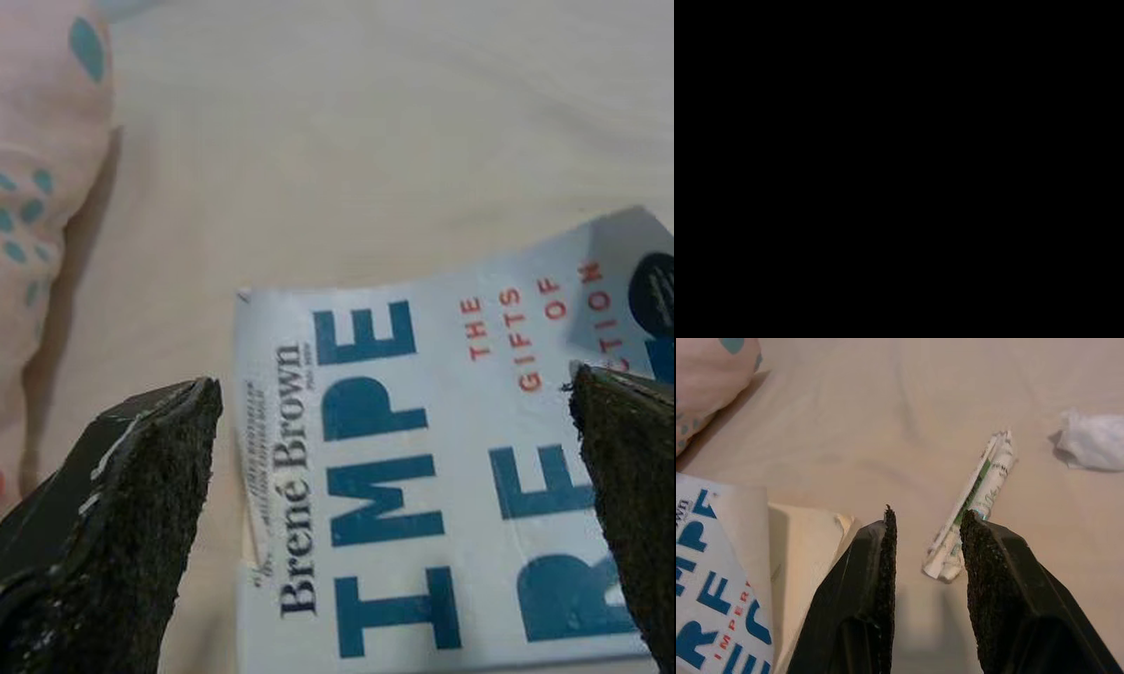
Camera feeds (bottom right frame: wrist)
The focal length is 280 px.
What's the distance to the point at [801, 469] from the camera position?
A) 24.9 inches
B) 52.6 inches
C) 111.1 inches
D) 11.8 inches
D

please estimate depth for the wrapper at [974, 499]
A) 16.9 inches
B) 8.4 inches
B

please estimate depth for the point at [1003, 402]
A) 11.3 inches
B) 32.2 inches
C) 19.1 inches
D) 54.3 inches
A

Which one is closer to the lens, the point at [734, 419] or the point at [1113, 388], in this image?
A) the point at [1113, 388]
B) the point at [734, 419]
A

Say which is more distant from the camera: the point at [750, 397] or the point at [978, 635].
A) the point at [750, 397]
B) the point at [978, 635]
A

